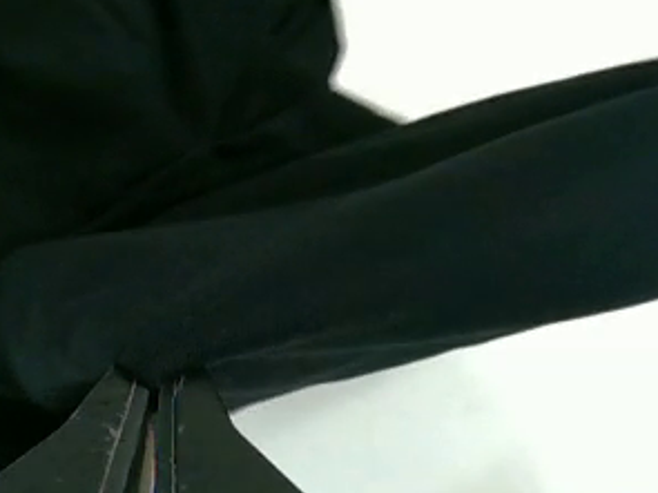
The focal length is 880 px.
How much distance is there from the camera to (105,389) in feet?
0.40

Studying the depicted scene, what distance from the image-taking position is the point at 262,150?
1.217 feet

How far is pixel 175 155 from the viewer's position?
0.34 m

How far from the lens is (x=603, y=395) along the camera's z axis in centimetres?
54.6

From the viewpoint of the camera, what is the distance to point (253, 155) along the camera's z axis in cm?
36.8

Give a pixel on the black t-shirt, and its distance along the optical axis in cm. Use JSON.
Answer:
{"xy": [141, 157], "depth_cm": 33.2}

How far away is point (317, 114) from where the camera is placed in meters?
0.39

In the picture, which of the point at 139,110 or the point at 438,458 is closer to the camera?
the point at 139,110

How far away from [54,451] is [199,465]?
0.67 inches

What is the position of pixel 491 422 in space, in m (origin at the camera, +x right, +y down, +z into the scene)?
(0.085, 0.094, 0.478)

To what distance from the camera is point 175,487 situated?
0.09 meters

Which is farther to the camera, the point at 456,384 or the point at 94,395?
the point at 456,384

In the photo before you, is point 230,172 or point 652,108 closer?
point 652,108

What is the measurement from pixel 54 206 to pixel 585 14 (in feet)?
1.25

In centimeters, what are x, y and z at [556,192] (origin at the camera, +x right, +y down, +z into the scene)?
(5.2, -1.2, 21.5)

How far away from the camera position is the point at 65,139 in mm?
313

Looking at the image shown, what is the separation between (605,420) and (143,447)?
48.5 centimetres

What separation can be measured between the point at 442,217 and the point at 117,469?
123mm
